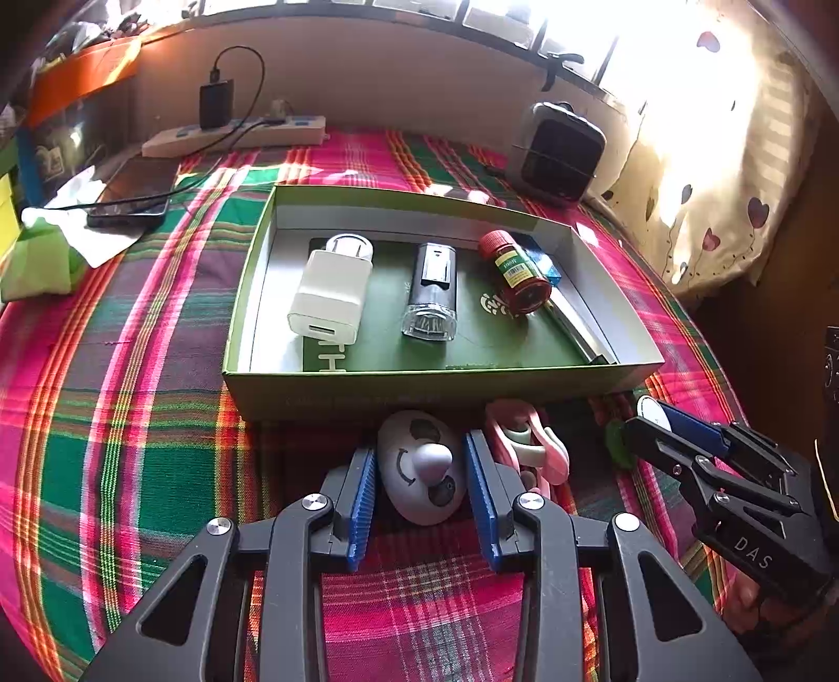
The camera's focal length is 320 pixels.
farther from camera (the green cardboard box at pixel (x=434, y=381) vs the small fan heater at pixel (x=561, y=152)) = The small fan heater
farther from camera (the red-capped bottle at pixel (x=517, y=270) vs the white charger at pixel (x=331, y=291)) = The red-capped bottle
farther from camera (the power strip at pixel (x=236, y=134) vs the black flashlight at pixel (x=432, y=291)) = The power strip
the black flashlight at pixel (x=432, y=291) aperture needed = 2.4 centimeters
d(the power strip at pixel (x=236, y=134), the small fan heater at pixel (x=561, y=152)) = 40.6 centimeters
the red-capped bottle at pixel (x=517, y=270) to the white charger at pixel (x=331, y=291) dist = 11.2 centimeters
